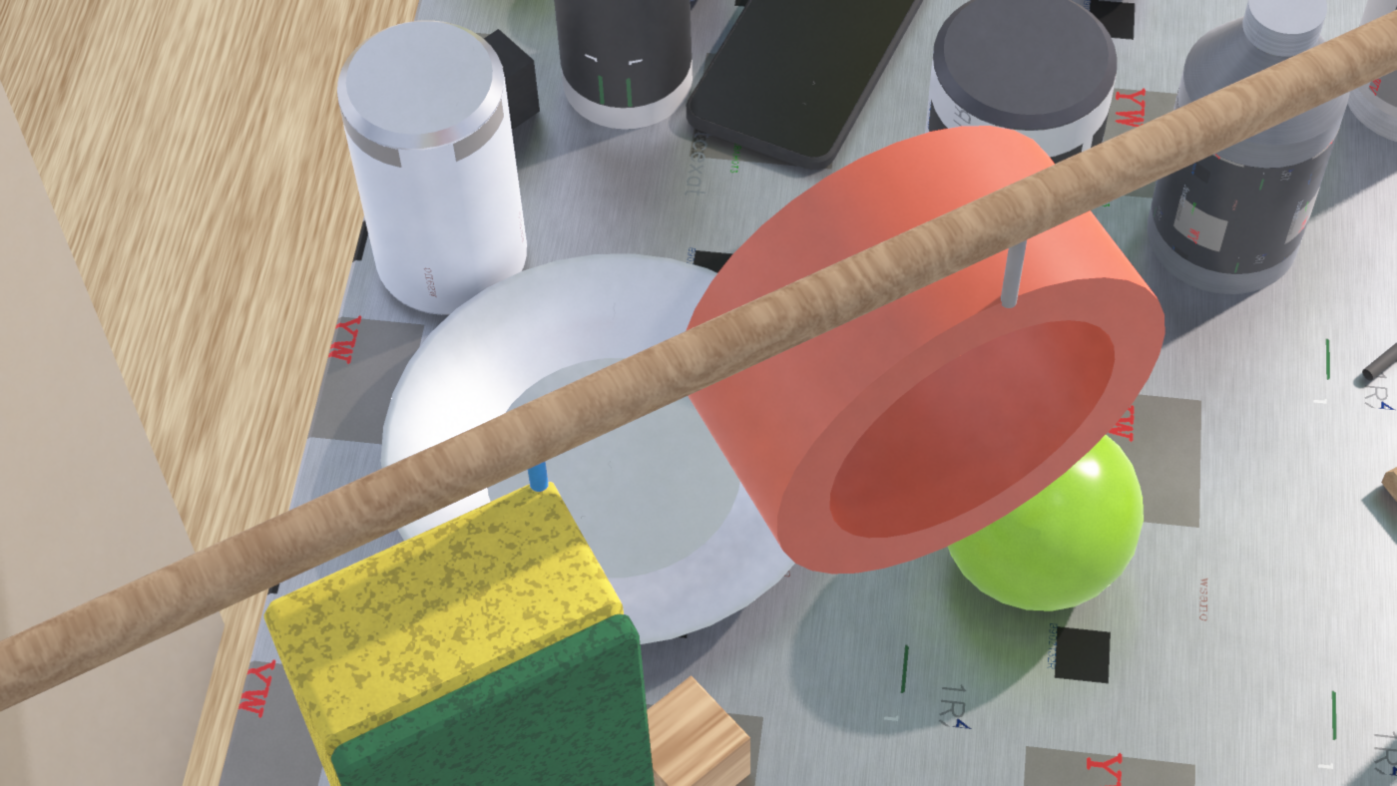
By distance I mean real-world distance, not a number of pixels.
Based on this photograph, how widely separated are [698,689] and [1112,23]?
1.332 ft

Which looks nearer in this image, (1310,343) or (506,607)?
(506,607)

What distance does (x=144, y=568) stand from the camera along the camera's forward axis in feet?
5.628

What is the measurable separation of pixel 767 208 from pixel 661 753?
0.281 meters

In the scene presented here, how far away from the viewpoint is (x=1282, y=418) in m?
0.979

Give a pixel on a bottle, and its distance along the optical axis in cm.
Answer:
[1255,181], 94.7 cm

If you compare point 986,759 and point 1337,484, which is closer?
point 986,759

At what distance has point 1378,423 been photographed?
97.7cm

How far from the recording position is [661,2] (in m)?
1.006

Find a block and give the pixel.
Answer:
(696,740)

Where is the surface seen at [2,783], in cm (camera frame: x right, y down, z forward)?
(-43.6, 24.5, 147.4)

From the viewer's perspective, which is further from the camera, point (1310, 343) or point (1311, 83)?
point (1310, 343)

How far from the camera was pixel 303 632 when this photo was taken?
0.446 metres

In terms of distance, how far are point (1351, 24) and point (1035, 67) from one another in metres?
0.232

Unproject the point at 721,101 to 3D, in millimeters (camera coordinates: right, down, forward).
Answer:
(11, -132, 1066)

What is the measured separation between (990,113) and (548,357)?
0.697 feet

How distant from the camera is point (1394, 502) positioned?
3.139 feet

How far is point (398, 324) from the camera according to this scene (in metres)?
1.013

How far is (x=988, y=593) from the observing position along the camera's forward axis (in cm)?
91.1
